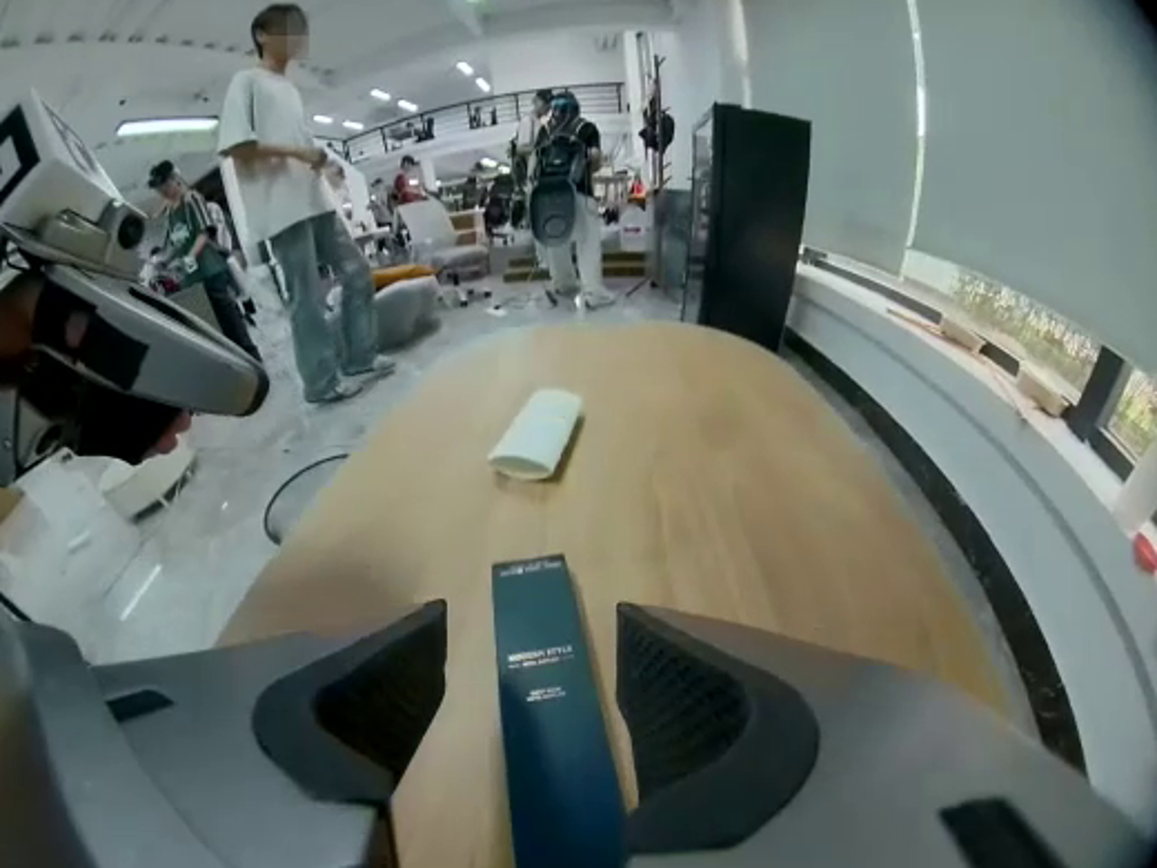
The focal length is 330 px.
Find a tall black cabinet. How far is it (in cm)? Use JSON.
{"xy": [748, 219], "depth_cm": 100.3}
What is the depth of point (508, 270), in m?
3.182
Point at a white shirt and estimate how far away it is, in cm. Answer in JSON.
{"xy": [297, 196], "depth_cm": 93.7}
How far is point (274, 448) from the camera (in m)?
1.163
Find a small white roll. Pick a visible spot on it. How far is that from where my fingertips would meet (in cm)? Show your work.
Where the fingertips would meet: pixel (512, 603), depth ≈ 10.7 cm
Small white roll: pixel (537, 432), depth ≈ 27.2 cm
Ahead = object depth − fingertip depth = 27.2 − 10.7 = 16.5 cm
Right of the fingertips ≈ 1.0 cm
Down from the fingertips ≈ -6.4 cm
Distance = √(ahead² + right² + down²) = √(16.5² + 1.0² + (-6.4)²) = 17.7 cm
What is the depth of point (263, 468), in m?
1.067
